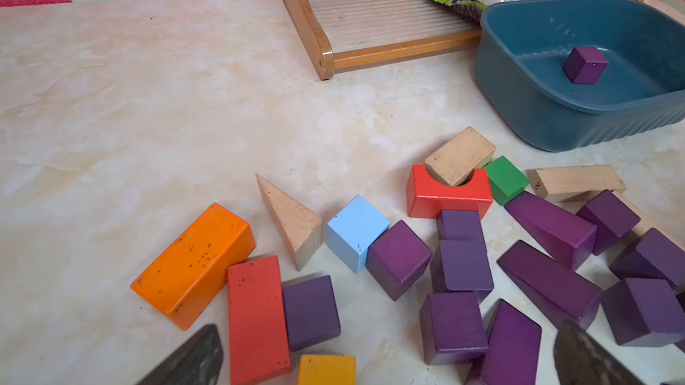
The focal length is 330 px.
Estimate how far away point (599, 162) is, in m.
0.311
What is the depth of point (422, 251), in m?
0.203
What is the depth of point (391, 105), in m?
0.331
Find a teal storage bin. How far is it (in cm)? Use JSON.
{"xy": [665, 70], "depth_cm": 36.5}
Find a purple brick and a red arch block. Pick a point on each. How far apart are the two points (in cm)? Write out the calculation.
Purple brick: pixel (564, 234), depth ≈ 23.4 cm
Red arch block: pixel (430, 197), depth ≈ 23.4 cm
Offset in the image plane ≈ 9.8 cm
Depth offset = 23.4 − 23.4 = 0.0 cm
Distance = √(offset in the image plane² + depth offset²) = √(9.8² + 0.0²) = 9.8 cm
